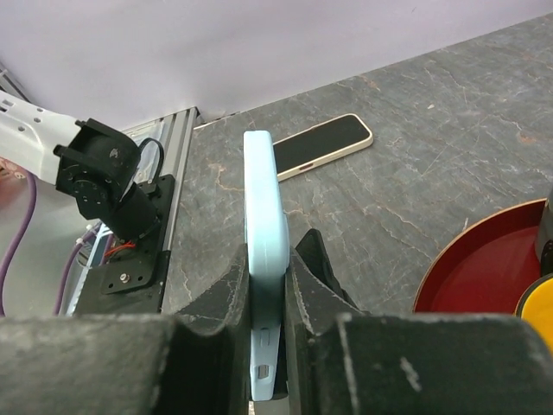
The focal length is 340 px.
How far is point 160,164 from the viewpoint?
52.9 centimetres

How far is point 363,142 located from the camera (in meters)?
0.437

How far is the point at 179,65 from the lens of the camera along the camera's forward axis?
621mm

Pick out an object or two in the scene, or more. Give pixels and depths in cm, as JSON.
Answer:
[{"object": "phone", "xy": [324, 143], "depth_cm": 45.9}]

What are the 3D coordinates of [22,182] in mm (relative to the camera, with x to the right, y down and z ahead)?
(-518, -52, 687)

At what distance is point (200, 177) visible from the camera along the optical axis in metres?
0.512

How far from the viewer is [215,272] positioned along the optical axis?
38.1 centimetres

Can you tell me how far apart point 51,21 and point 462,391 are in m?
0.730

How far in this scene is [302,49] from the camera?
0.615 metres

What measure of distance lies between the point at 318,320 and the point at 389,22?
0.655 metres

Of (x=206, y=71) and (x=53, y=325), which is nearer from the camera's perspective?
(x=53, y=325)

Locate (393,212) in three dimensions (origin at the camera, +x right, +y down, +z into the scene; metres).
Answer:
(0.127, 0.004, 0.363)

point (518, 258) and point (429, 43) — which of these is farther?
point (429, 43)

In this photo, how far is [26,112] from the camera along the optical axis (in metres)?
0.339

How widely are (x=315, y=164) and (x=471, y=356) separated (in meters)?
0.419

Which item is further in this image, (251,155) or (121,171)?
(121,171)

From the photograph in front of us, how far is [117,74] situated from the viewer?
2.048ft

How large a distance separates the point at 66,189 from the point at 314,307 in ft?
1.207
